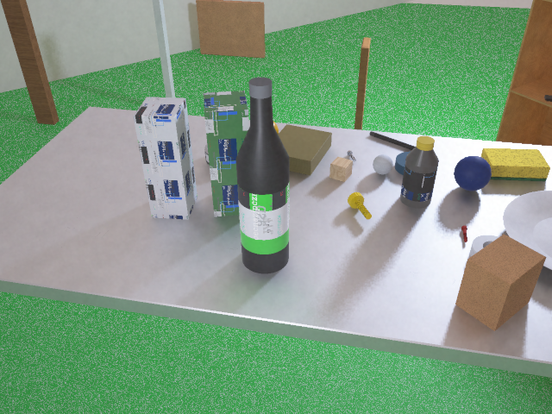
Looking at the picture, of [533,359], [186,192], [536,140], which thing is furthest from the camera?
[536,140]

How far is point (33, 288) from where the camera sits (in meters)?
0.816

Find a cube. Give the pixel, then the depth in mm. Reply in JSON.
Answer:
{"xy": [341, 169], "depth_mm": 1022}

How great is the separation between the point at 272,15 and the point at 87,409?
3.511 metres

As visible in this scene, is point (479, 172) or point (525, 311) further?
point (479, 172)

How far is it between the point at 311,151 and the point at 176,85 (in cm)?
259.8

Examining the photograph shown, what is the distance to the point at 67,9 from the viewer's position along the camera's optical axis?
3.388m

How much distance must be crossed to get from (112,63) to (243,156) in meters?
3.335

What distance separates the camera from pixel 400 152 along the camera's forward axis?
1.127 metres

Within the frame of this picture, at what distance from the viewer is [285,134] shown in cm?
112.8

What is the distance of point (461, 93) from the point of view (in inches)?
130.82

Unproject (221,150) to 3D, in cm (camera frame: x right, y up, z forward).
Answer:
(-9.0, 9.3, 86.9)

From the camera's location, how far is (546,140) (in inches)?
82.74

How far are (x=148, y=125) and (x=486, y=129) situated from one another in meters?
2.517

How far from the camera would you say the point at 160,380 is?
1.619 meters

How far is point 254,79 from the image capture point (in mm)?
685

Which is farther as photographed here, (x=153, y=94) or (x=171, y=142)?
(x=153, y=94)

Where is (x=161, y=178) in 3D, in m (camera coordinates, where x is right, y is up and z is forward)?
(-0.194, 0.048, 0.893)
